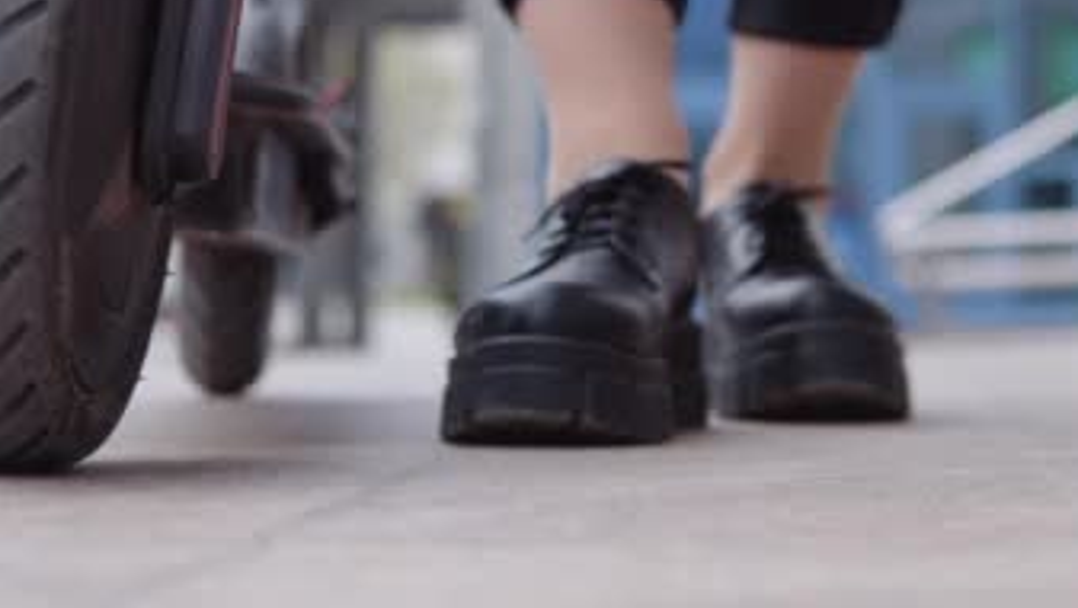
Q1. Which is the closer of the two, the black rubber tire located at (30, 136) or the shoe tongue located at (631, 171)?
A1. The black rubber tire

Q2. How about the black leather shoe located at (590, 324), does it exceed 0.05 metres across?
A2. Yes

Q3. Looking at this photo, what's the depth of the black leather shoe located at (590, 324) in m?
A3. 1.3 metres

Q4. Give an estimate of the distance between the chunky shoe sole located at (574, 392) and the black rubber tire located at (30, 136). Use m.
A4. 0.3 metres

